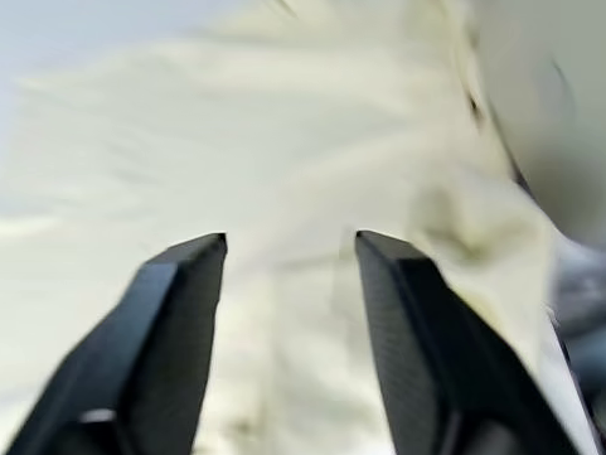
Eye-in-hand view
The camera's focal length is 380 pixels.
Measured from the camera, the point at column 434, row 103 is 0.261 m away.
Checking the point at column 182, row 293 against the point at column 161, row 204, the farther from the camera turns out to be the point at column 161, row 204.
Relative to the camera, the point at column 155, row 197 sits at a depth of 0.300 m.
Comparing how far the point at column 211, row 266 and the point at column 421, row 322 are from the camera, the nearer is the point at column 421, row 322.
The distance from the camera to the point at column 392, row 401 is 0.073 m.
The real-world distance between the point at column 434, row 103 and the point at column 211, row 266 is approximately 0.228 m.
